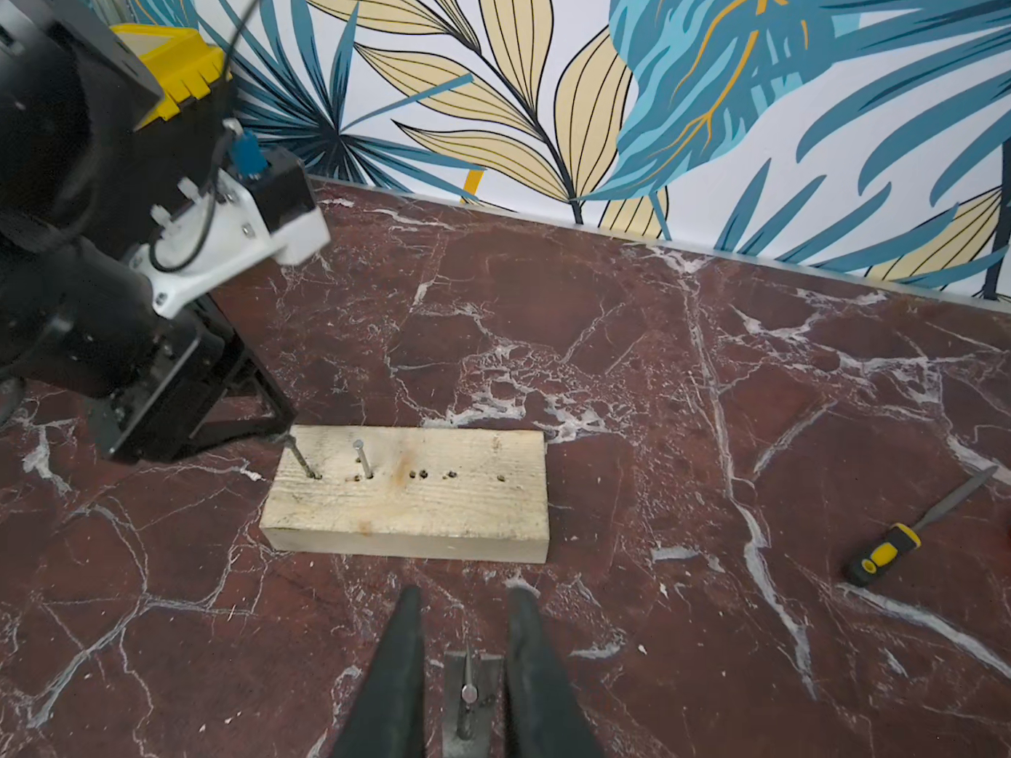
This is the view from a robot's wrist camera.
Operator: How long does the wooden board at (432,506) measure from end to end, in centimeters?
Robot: 20.1 centimeters
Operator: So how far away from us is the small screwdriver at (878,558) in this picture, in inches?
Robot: 13.1 inches
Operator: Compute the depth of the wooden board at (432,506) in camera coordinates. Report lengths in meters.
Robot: 0.346 meters
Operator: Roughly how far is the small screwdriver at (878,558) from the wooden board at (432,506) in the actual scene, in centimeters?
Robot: 30.6 centimeters
